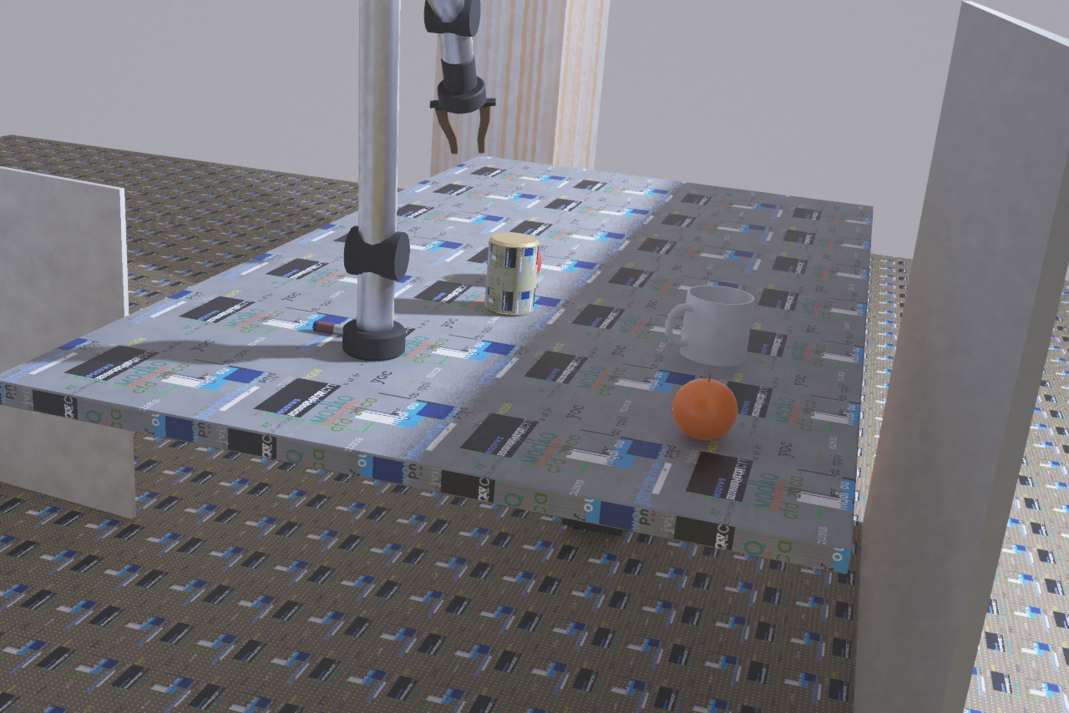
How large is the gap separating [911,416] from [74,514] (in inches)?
73.62

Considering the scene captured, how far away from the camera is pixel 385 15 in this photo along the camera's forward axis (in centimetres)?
137.8

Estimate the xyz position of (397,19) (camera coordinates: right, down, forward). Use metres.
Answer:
(-0.161, -0.394, 1.391)

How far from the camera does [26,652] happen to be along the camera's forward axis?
223.6 centimetres

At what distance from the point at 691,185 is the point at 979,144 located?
1.174 m

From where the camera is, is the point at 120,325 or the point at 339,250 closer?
the point at 120,325

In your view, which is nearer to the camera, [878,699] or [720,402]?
[720,402]

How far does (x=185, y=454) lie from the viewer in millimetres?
3104

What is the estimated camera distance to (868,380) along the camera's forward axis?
4.090 m

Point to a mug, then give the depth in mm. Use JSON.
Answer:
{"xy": [713, 325], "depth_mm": 1597}

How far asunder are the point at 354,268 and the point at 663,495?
52.4 centimetres

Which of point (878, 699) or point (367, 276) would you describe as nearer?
point (367, 276)

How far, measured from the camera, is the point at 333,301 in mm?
1751

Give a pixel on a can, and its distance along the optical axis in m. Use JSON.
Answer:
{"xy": [511, 274], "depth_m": 1.726}

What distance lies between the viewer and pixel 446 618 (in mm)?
2462

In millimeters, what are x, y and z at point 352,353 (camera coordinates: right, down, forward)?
(-234, -4, 1527)

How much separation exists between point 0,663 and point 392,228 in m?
1.299

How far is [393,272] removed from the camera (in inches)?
58.65

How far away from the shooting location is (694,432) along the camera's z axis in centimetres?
134.0
